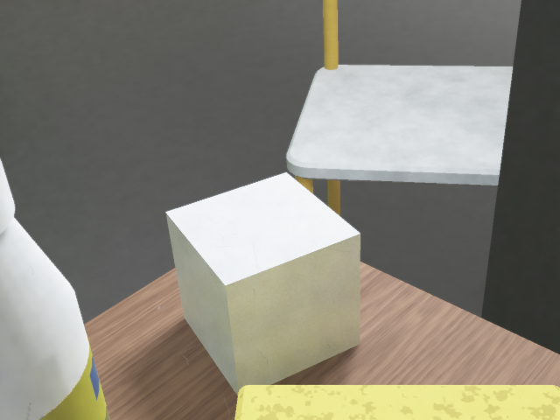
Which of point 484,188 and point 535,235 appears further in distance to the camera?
point 484,188

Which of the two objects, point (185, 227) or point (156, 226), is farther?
point (156, 226)

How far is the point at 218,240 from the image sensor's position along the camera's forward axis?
0.234 metres

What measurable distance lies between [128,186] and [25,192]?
29.0cm

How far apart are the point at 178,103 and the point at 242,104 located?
9.07 inches

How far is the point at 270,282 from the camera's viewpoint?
0.222 metres

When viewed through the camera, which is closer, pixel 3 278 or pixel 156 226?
pixel 3 278

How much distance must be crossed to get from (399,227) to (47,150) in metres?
1.143

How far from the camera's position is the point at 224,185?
77.01 inches

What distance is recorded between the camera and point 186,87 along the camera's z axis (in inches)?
101.10

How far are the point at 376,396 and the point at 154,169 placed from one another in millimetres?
1905

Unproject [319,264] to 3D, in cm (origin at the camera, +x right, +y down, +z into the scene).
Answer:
(1.3, 1.8, 23.0)

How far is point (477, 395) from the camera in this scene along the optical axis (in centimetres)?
19.9

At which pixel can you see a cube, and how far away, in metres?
(267,279), 0.221 metres

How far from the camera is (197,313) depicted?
0.841ft

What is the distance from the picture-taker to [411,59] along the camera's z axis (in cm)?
267.1

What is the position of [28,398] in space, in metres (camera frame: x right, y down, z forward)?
(-0.049, 0.037, 0.137)

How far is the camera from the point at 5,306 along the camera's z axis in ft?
0.431
